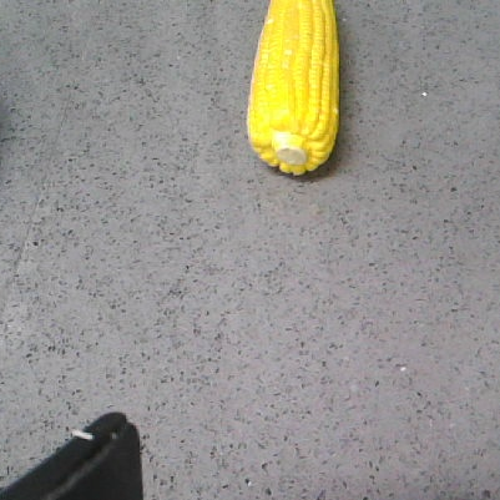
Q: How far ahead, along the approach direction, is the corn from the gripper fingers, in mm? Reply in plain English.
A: That'd be 244 mm.
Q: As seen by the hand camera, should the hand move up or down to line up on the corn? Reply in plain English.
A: It's up.
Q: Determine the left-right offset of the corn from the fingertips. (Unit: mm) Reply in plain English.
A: 17 mm to the left or so.
